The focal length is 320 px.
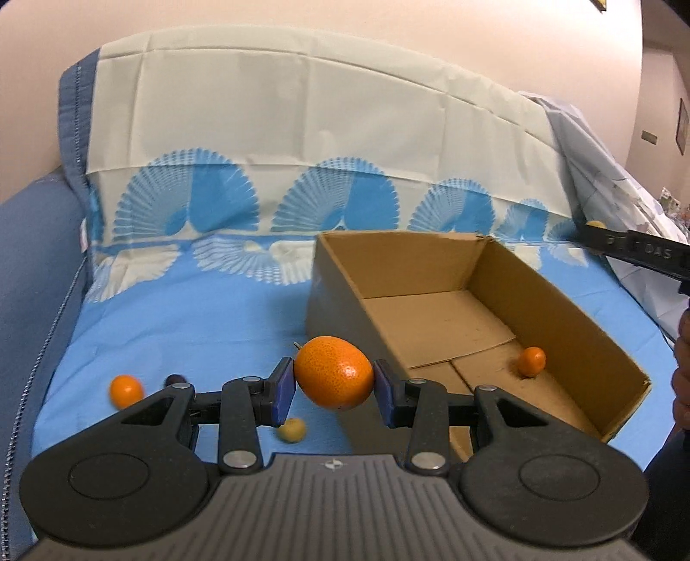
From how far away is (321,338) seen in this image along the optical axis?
150 millimetres

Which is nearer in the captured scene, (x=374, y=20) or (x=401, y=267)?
(x=401, y=267)

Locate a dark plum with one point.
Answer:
[174,379]

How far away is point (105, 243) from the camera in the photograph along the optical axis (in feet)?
1.525

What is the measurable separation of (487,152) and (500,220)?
0.194 metres

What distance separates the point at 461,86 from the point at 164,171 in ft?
2.199

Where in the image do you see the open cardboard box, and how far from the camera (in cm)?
(561, 311), 33.6 cm

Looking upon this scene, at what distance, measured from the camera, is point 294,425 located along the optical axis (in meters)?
0.282

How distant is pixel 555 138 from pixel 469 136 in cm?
41.8

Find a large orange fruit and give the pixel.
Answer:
(334, 373)

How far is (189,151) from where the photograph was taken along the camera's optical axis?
476 millimetres

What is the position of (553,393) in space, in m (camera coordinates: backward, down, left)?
(-0.329, 0.135, -0.281)

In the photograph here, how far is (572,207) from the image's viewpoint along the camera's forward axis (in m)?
0.887

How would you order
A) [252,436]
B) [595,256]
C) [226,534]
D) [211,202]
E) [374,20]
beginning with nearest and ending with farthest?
[226,534] < [252,436] < [211,202] < [374,20] < [595,256]

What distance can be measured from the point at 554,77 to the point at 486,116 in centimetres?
60.4

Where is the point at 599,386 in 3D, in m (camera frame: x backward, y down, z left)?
(-0.274, 0.117, -0.314)

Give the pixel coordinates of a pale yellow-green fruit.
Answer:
(292, 430)

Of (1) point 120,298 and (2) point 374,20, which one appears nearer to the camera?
(1) point 120,298

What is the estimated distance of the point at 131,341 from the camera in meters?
0.343

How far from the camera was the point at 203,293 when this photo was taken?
444 millimetres

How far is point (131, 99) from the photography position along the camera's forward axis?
0.398 metres
